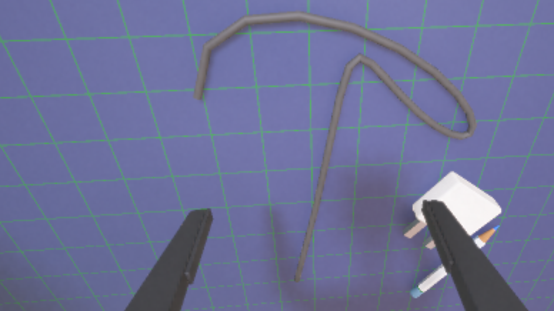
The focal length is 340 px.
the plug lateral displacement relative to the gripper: right 0.093 metres
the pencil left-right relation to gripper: right
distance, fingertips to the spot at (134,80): 0.114 metres
